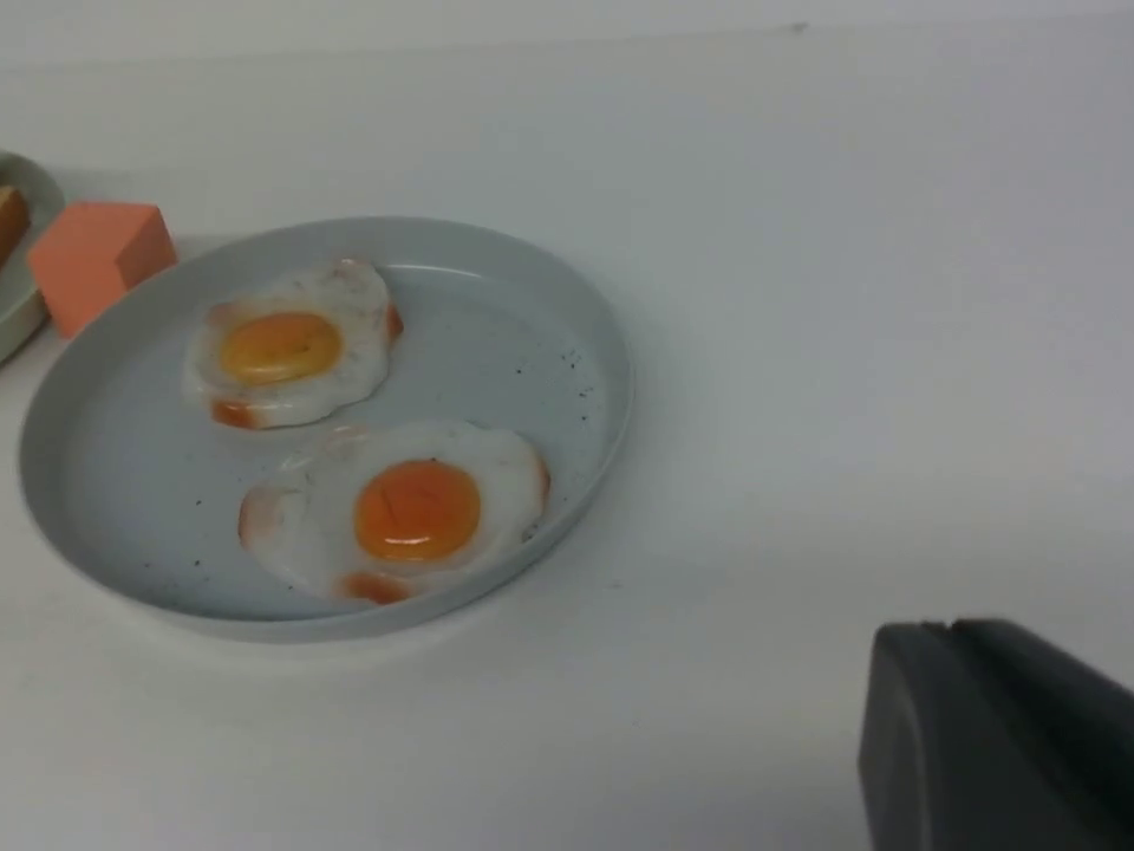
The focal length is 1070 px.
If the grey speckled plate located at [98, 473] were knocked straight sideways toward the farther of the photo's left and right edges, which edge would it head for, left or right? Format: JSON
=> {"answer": "right"}
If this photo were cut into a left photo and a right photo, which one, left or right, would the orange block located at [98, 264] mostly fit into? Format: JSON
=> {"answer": "left"}
